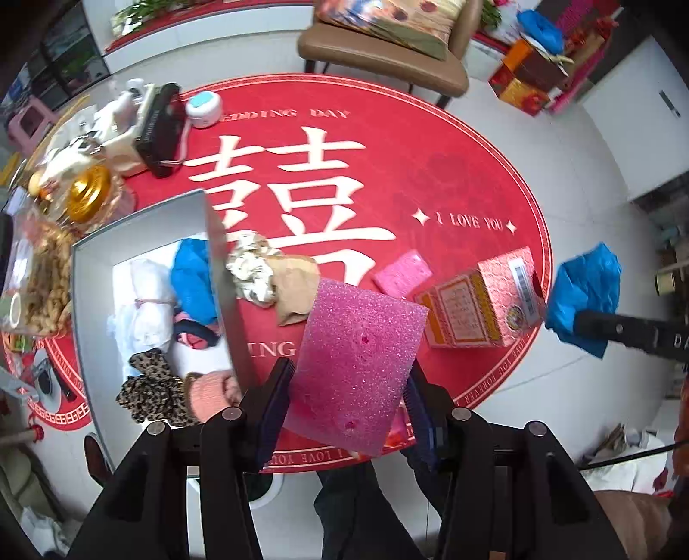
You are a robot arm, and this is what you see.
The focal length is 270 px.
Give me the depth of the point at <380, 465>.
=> Close to 72.4 centimetres.
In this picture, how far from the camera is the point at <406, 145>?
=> 39.7 centimetres, roughly.
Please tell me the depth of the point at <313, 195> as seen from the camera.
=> Around 35.1 centimetres.
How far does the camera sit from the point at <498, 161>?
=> Maybe 43.8 centimetres.
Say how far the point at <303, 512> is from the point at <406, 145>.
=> 103.8 centimetres or so.
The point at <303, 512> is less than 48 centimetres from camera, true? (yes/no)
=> no
